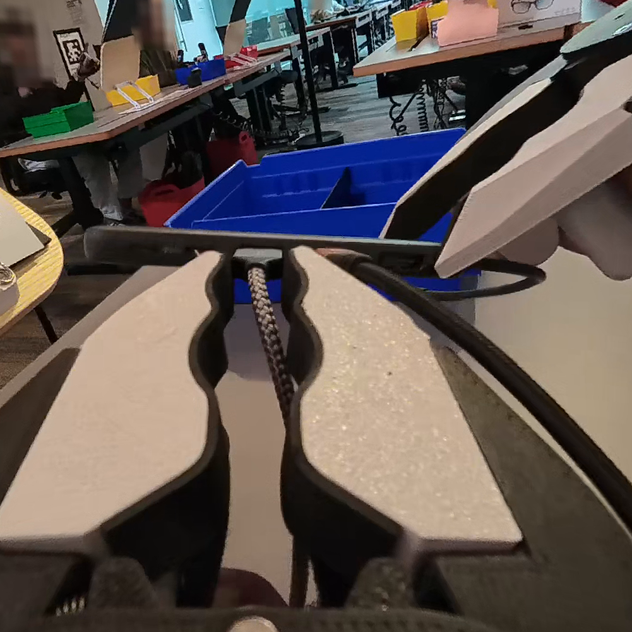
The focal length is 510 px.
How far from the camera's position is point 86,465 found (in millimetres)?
69

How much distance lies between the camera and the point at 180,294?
0.104m

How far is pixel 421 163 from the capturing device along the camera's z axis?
60.8 centimetres

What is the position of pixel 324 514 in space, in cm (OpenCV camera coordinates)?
(0.0, 2.7, 7.0)

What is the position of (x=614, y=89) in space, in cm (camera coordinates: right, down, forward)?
(8.5, -6.8, 16.1)

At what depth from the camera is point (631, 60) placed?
0.564 ft

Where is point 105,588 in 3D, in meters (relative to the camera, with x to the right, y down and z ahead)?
(-0.024, 0.030, 0.056)

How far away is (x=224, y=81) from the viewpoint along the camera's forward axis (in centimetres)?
295.7

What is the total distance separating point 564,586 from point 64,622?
0.055 meters

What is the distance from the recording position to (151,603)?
5.5cm

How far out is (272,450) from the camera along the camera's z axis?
1.179 feet

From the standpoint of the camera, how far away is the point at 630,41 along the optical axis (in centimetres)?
18.8

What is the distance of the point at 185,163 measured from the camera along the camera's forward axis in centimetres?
274.8
